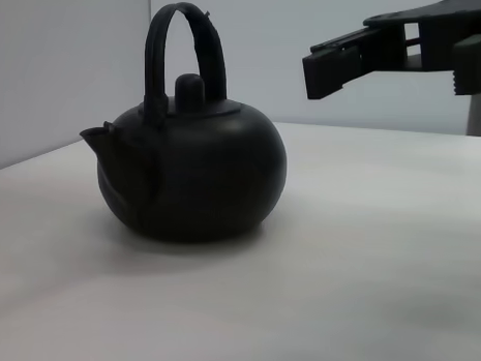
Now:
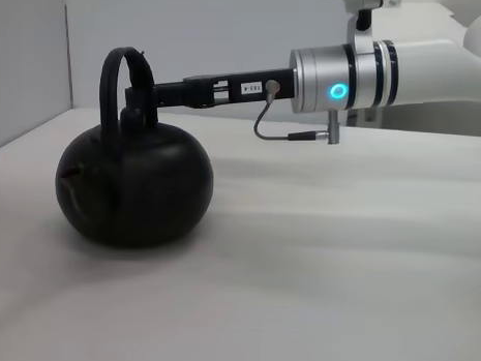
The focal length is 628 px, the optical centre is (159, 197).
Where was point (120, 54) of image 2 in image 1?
[174, 8]
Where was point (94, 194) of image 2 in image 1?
[132, 169]
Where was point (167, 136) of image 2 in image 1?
[227, 109]
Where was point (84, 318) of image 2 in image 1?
[101, 310]
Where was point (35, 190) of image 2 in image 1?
[89, 184]
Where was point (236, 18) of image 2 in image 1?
[336, 12]
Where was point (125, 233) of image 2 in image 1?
[168, 219]
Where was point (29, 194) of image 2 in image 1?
[81, 187]
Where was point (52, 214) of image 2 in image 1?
[100, 206]
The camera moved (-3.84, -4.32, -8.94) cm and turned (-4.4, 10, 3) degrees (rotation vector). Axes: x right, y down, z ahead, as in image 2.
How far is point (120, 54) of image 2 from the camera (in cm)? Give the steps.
In image 1: (174, 8)
Lens distortion: small
Corrected for the turn = (174, 8) rotated by (4.4, -10, -3) degrees = (51, -46)
Disparity in y = -46 − 54 = -100 px
Pixels from centre = -46 − 197 = -243 px
Depth = (focal length × move down − pixels from centre × move ahead) ÷ disparity = (628 × (-4.32) − (-243) × (-8.94)) ÷ (-100) = (-2712.96 − 2172.42) ÷ (-100) = -4885.38 ÷ (-100) = 48.9 cm
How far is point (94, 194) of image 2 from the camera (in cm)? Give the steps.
In image 1: (132, 169)
Lens distortion: small
Corrected for the turn = (132, 169) rotated by (4.4, -10, -3) degrees = (17, 124)
Disparity in x = 17 − 94 = -77 px
Pixels from centre = 17 − 159 = -142 px
Depth = (focal length × move right − pixels from centre × move ahead) ÷ disparity = (628 × (-3.84) − (-142) × (-8.94)) ÷ (-77) = (-2411.52 − 1269.48) ÷ (-77) = -3681 ÷ (-77) = 47.8 cm
